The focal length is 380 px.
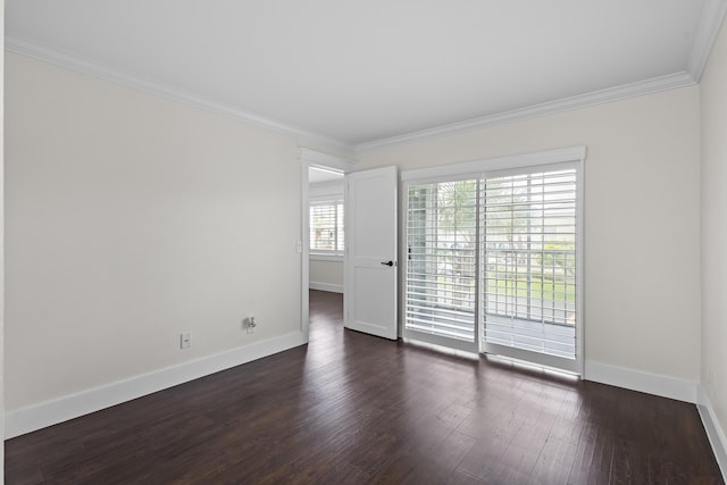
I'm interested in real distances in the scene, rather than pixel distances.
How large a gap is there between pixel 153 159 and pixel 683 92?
4.04m

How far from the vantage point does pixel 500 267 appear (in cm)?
365

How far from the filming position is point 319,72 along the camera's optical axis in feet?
9.13

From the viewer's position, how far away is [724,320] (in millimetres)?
2059

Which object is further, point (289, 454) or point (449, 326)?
point (449, 326)

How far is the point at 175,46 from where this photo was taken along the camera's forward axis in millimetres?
2434

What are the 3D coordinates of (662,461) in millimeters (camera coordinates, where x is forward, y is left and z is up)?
(2121, -1666, -1220)

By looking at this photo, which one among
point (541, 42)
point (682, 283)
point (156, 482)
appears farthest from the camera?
point (682, 283)

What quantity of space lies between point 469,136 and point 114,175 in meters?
3.20

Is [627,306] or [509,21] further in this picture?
[627,306]

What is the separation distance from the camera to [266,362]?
365cm

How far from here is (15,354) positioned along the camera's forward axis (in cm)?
238

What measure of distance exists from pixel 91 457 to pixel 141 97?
2.47m

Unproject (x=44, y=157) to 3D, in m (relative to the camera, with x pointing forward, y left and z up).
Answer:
(2.47, 2.07, 0.55)

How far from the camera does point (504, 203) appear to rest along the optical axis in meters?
3.62

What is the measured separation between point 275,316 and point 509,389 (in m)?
2.31

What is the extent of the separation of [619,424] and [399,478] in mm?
1588

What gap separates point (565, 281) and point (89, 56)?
397 centimetres

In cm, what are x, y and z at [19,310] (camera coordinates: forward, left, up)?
(239, 215, -43)

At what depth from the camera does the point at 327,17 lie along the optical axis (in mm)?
2127

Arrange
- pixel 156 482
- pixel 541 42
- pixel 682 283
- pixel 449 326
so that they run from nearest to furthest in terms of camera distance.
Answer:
1. pixel 156 482
2. pixel 541 42
3. pixel 682 283
4. pixel 449 326

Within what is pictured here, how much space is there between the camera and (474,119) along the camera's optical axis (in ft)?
12.4

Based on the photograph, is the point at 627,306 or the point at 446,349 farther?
the point at 446,349
